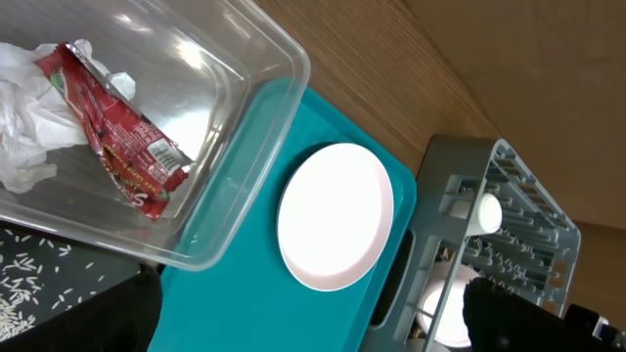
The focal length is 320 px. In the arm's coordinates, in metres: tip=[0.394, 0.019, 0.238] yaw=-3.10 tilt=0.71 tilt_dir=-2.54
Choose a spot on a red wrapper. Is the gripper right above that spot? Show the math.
Red wrapper: pixel (140, 154)
Spot straight below the gripper: (163, 193)
Error right in the picture ≈ -0.016 m
Error up in the picture ≈ 0.034 m
Picture right, in the arm's axes = (cos(yaw), sin(yaw)) = (cos(-3.10), sin(-3.10)) = (-0.999, -0.042)
Picture up, in the arm's axes = (-sin(yaw), cos(yaw)) = (0.042, -0.999)
Move = error right × picture right + error up × picture up = -0.016 × (-0.999, -0.042) + 0.034 × (0.042, -0.999) = (0.017, -0.033) m
New position = tip + move = (0.394, 0.019) + (0.017, -0.033) = (0.411, -0.014) m
Distance to move = √(0.017² + (-0.033)²) = 0.037 m
Lined up (within 0.02 m)? 0.037 ≥ 0.02, so no
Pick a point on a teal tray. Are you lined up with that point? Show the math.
Teal tray: pixel (240, 307)
Spot straight below the gripper: (163, 193)
Error right in the picture ≈ 0.079 m
Error up in the picture ≈ -0.137 m
Picture right, in the arm's axes = (cos(yaw), sin(yaw)) = (cos(-3.10), sin(-3.10)) = (-0.999, -0.042)
Picture up, in the arm's axes = (-sin(yaw), cos(yaw)) = (0.042, -0.999)
Move = error right × picture right + error up × picture up = 0.079 × (-0.999, -0.042) + (-0.137) × (0.042, -0.999) = (-0.085, 0.134) m
New position = tip + move = (0.394, 0.019) + (-0.085, 0.134) = (0.309, 0.153) m
Distance to move = √((-0.085)² + 0.134²) = 0.159 m
Lined up (within 0.02 m)? 0.159 ≥ 0.02, so no
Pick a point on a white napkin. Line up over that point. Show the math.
White napkin: pixel (40, 125)
Spot straight below the gripper: (163, 193)
Error right in the picture ≈ -0.077 m
Error up in the picture ≈ 0.054 m
Picture right, in the arm's axes = (cos(yaw), sin(yaw)) = (cos(-3.10), sin(-3.10)) = (-0.999, -0.042)
Picture up, in the arm's axes = (-sin(yaw), cos(yaw)) = (0.042, -0.999)
Move = error right × picture right + error up × picture up = -0.077 × (-0.999, -0.042) + 0.054 × (0.042, -0.999) = (0.079, -0.051) m
New position = tip + move = (0.394, 0.019) + (0.079, -0.051) = (0.473, -0.032) m
Distance to move = √(0.079² + (-0.051)²) = 0.094 m
Lined up before moving (within 0.02 m)? 0.094 ≥ 0.02, so no
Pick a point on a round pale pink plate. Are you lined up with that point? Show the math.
Round pale pink plate: pixel (335, 209)
Spot straight below the gripper: (163, 193)
Error right in the picture ≈ 0.210 m
Error up in the picture ≈ -0.041 m
Picture right, in the arm's axes = (cos(yaw), sin(yaw)) = (cos(-3.10), sin(-3.10)) = (-0.999, -0.042)
Picture up, in the arm's axes = (-sin(yaw), cos(yaw)) = (0.042, -0.999)
Move = error right × picture right + error up × picture up = 0.210 × (-0.999, -0.042) + (-0.041) × (0.042, -0.999) = (-0.212, 0.032) m
New position = tip + move = (0.394, 0.019) + (-0.212, 0.032) = (0.182, 0.051) m
Distance to move = √((-0.212)² + 0.032²) = 0.214 m
Lined up (within 0.02 m)? 0.214 ≥ 0.02, so no
